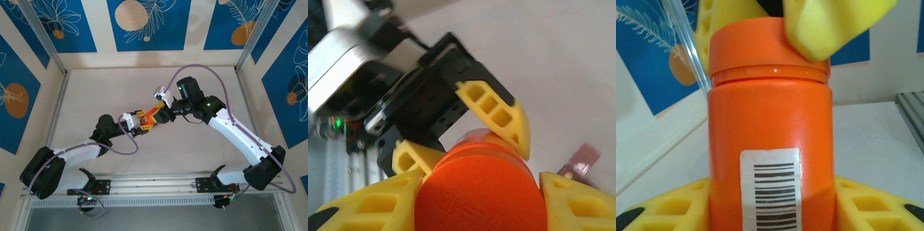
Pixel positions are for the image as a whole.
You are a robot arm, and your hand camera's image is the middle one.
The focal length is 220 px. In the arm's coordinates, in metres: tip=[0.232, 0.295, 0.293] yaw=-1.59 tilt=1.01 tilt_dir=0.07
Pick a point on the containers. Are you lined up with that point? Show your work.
Containers: pixel (581, 159)
Going straight down, the gripper lands at: (482, 183)
Offset right in the picture ≈ 0.114 m
Offset up in the picture ≈ 0.079 m
Picture right, in the arm's axes = (cos(yaw), sin(yaw)) = (cos(-1.59), sin(-1.59)) = (-0.019, -1.000)
Picture up, in the arm's axes = (-sin(yaw), cos(yaw)) = (1.000, -0.019)
Move = offset right × picture right + offset up × picture up = 0.114 × (-0.019, -1.000) + 0.079 × (1.000, -0.019) = (0.077, -0.116) m
Goal = tip + move = (0.232, 0.295) + (0.077, -0.116) = (0.309, 0.179) m
Length of the move = √(0.077² + (-0.116)²) = 0.139 m
Lined up (within 0.02 m)? 0.139 ≥ 0.02, so no
